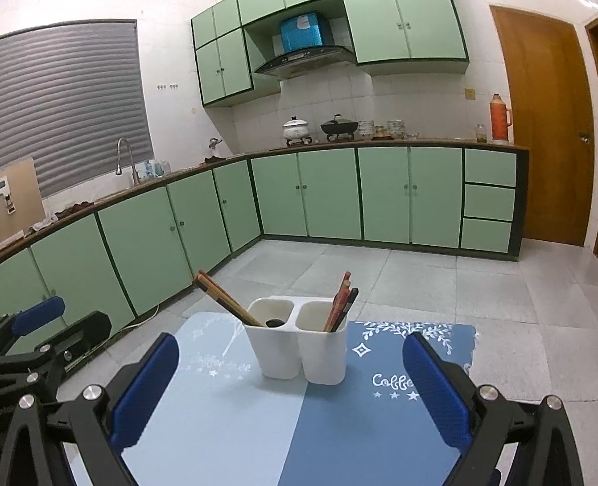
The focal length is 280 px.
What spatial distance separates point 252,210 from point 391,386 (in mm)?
2137

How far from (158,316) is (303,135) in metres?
1.773

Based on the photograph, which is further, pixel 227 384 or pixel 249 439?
pixel 227 384

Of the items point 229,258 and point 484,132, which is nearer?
point 484,132

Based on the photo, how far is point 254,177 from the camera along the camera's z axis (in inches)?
90.31

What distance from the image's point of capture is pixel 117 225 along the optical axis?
51.09 inches

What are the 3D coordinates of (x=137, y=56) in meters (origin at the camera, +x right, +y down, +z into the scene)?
(-1.362, -1.646, 1.638)

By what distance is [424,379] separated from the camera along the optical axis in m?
0.090

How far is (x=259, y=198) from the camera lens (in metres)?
2.363

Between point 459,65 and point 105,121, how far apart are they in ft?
8.505

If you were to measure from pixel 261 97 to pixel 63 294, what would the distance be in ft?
8.044

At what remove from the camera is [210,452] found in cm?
28.6

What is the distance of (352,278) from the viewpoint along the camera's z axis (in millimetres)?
1661

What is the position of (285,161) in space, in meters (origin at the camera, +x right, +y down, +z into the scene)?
(-0.106, -0.646, 2.091)

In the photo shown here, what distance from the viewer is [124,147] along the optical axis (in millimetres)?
1731

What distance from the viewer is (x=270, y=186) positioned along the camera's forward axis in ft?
7.410

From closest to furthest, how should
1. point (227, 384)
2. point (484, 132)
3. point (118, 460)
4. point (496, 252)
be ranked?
point (118, 460) → point (227, 384) → point (484, 132) → point (496, 252)

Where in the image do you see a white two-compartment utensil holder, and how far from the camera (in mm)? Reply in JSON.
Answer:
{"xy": [296, 348], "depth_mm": 380}

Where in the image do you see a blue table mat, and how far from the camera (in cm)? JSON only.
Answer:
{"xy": [290, 450], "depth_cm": 28.8}
